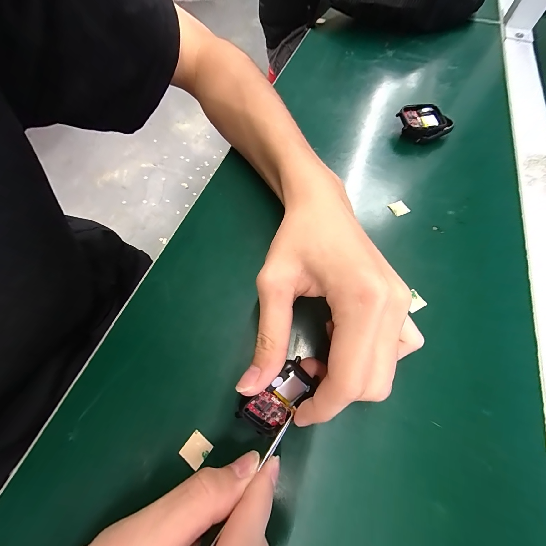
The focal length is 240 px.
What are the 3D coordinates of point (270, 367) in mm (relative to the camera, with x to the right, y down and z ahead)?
(-1, 52, 132)

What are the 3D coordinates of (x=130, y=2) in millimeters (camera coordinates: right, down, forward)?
(-118, -224, 200)

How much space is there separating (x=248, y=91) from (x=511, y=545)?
35.7 cm

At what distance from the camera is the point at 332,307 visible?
12.4cm

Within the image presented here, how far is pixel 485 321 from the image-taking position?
0.180 meters

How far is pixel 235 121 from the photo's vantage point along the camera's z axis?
23.4cm

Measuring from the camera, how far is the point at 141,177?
1.303 metres

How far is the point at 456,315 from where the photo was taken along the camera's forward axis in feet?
0.599

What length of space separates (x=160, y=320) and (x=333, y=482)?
0.510ft

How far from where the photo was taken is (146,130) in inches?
57.53

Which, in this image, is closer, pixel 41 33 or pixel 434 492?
pixel 434 492

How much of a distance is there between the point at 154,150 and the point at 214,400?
5.287ft

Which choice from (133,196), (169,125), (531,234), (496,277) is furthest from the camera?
(169,125)

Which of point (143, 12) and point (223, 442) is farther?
point (143, 12)

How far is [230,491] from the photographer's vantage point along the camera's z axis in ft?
0.373

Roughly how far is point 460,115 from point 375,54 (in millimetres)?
163

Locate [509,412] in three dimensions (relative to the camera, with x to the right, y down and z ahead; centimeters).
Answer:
(15.0, 8.8, 15.3)

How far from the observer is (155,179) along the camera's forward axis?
4.244 ft

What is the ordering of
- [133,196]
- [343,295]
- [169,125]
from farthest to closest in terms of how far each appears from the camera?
[169,125], [133,196], [343,295]

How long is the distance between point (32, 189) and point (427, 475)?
0.377 metres

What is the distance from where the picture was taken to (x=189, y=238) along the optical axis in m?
0.222

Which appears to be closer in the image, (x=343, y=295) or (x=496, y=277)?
(x=343, y=295)

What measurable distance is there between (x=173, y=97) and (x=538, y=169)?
1.949 meters
